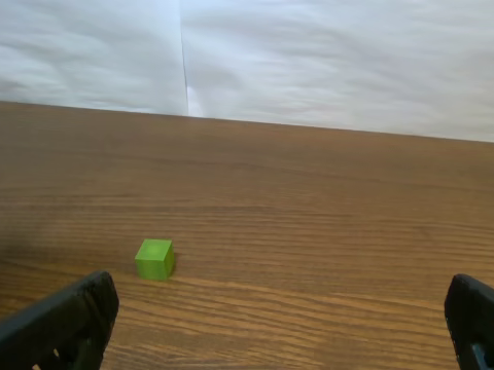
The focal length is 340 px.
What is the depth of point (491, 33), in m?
0.519
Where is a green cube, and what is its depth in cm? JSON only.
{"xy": [153, 258], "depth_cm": 30.5}
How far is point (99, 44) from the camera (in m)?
0.588
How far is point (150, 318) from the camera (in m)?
0.281
